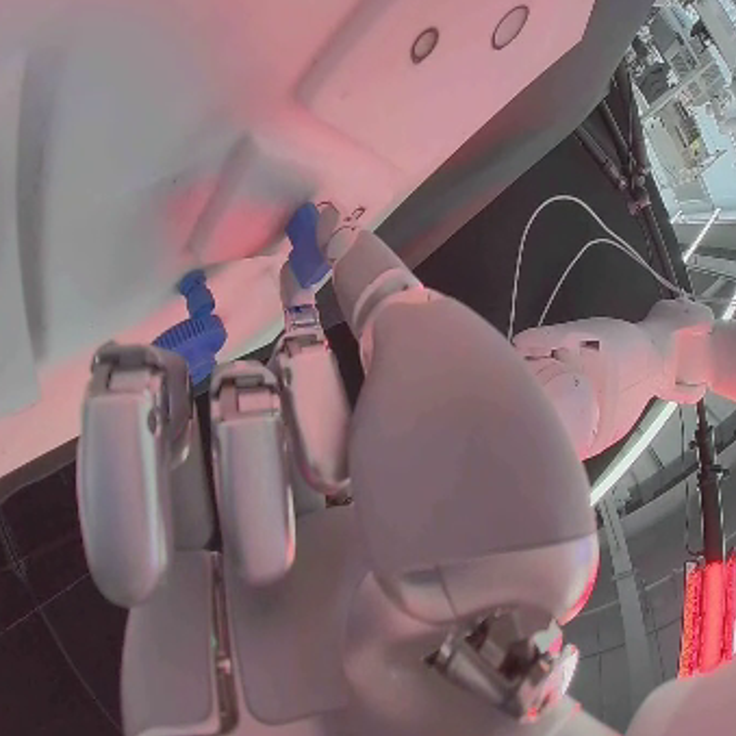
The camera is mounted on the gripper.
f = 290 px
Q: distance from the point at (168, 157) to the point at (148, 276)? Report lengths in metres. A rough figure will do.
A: 0.05 metres
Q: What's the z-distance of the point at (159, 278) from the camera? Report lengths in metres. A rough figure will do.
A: 0.11 metres
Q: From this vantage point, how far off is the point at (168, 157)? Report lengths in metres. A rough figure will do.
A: 0.06 metres
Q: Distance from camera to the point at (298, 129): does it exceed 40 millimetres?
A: yep
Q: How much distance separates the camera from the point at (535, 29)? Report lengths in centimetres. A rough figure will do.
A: 9 centimetres
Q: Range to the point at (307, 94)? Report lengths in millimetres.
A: 74 millimetres
